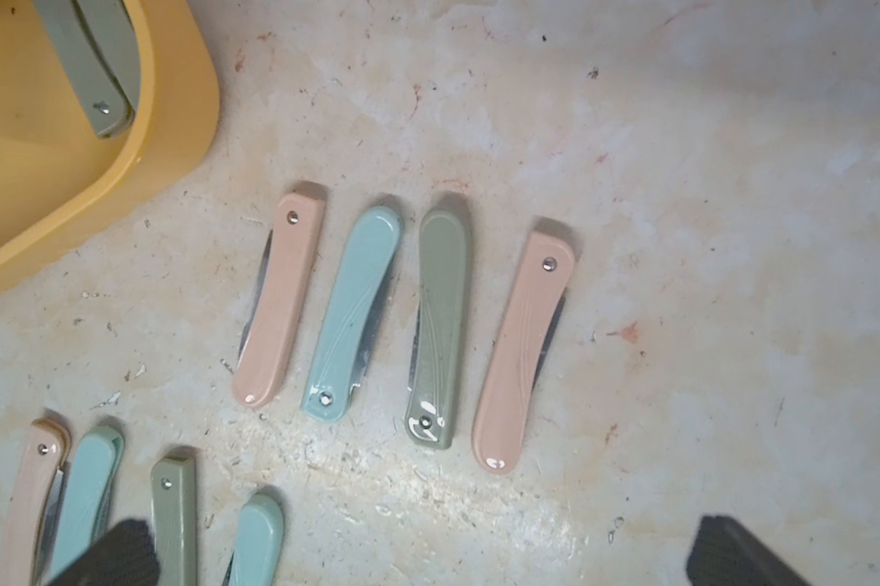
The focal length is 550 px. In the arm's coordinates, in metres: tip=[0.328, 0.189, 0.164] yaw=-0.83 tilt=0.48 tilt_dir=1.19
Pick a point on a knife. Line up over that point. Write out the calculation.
Knife: at (546, 269)
Going straight down, the gripper lands at: (507, 328)
Gap right in the picture ≈ 0.016 m
Gap up in the picture ≈ 0.023 m
Picture right, in the arm's axes = (cos(yaw), sin(yaw)) = (cos(-0.83), sin(-0.83)) = (0.675, -0.738)
Picture up, in the arm's axes = (-sin(yaw), cos(yaw)) = (0.738, 0.675)
Move = gap right * picture right + gap up * picture up = 0.016 * (0.675, -0.738) + 0.023 * (0.738, 0.675) = (0.028, 0.004) m
Goal = tip + move = (0.328, 0.189) + (0.028, 0.004) = (0.356, 0.193) m
Length of the move = sqrt(0.028^2 + 0.004^2) = 0.028 m
Lined up before moving (within 0.02 m)? 0.028 >= 0.02, so no
